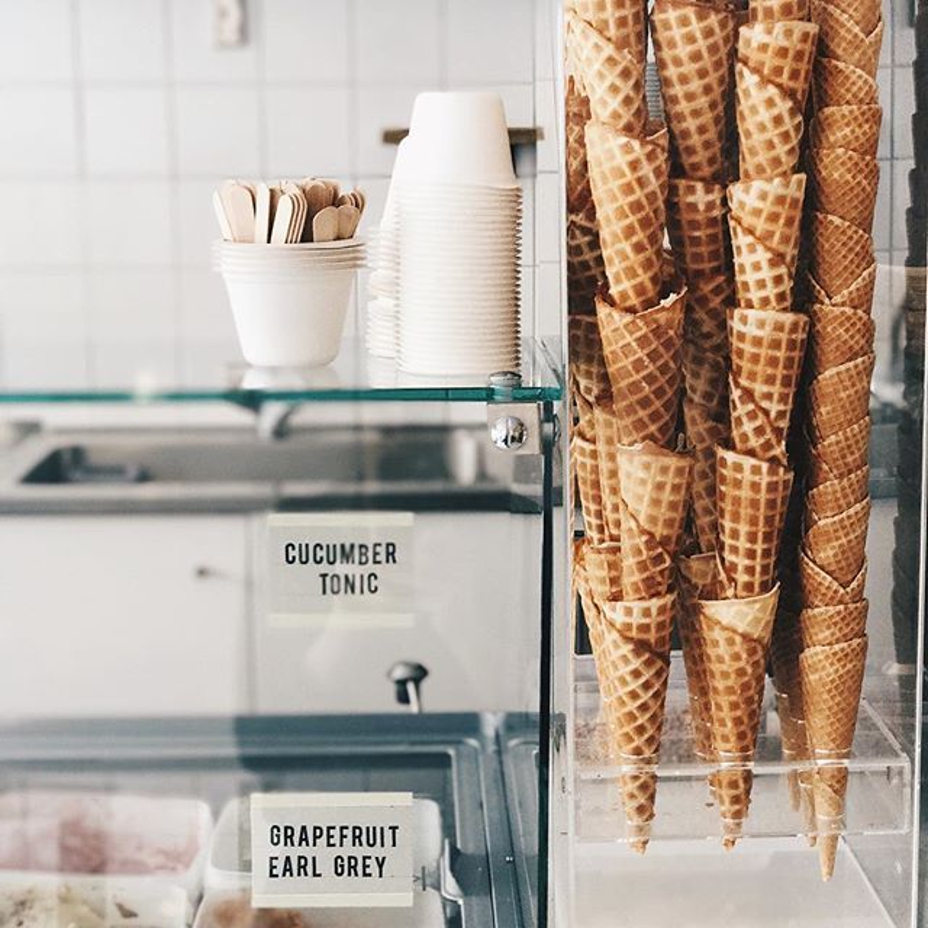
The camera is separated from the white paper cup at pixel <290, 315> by 4.4 feet.
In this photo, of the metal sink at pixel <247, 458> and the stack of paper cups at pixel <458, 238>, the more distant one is the metal sink.
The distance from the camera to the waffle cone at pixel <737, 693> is 4.2 feet.
